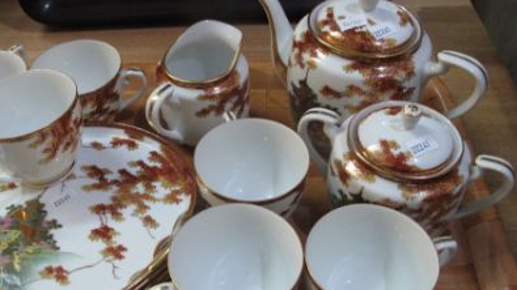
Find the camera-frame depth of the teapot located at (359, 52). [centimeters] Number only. 69.9
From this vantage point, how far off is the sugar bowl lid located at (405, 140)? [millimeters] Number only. 655
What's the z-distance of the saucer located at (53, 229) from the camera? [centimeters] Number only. 68.7
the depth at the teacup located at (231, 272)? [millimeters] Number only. 697
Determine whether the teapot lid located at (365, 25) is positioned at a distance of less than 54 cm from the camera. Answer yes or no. No.
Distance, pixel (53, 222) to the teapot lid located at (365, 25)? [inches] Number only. 11.3
